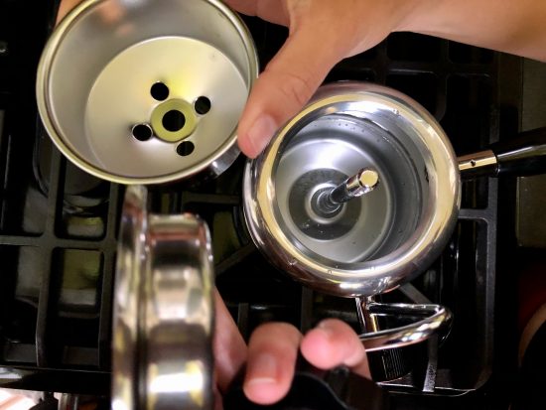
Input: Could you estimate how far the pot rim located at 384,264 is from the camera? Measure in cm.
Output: Approx. 36.6 centimetres.
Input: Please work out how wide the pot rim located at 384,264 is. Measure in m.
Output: Approx. 0.089 metres.
